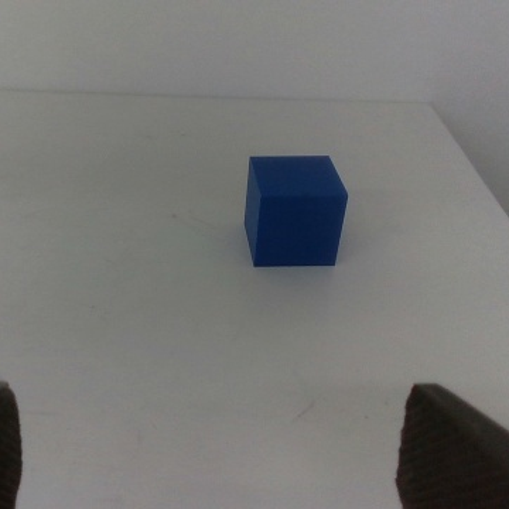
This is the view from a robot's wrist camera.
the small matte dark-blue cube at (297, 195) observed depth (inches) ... 14.6
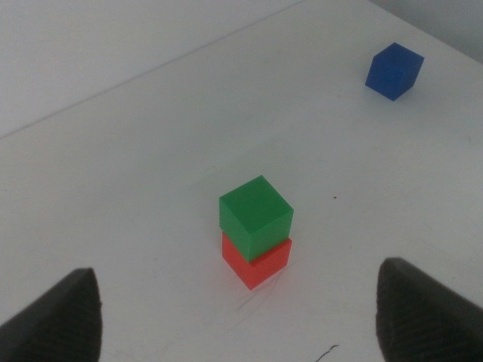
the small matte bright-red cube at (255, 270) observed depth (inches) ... 17.6
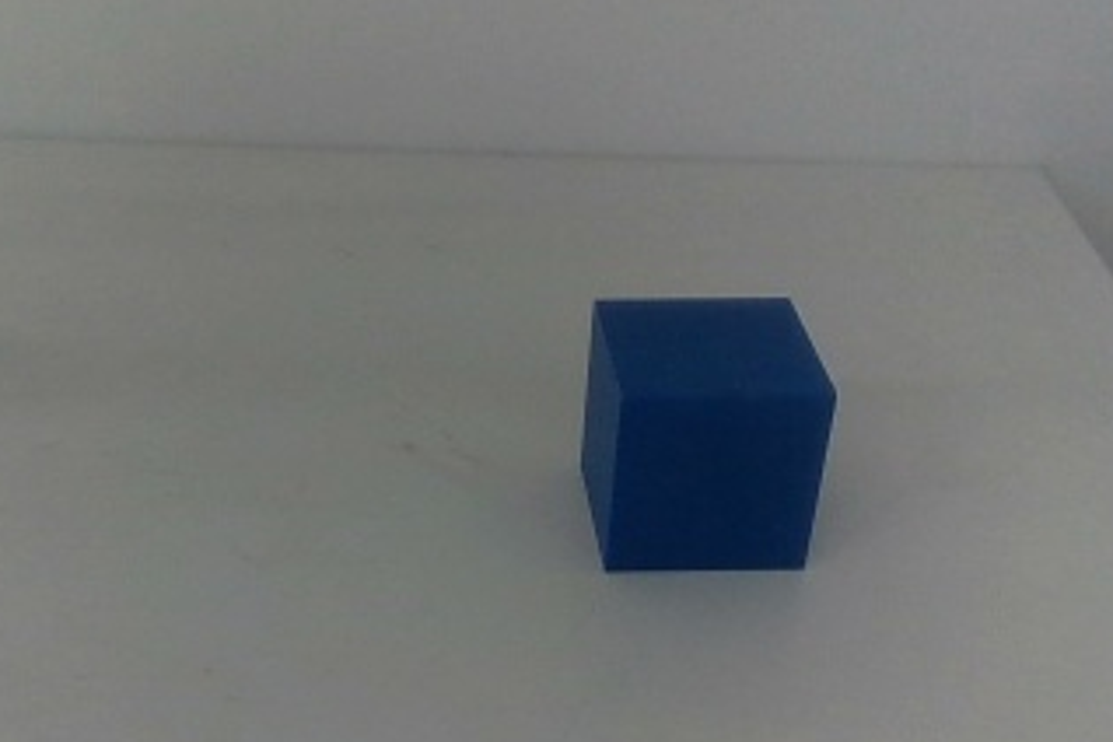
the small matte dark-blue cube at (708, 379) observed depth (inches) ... 14.8
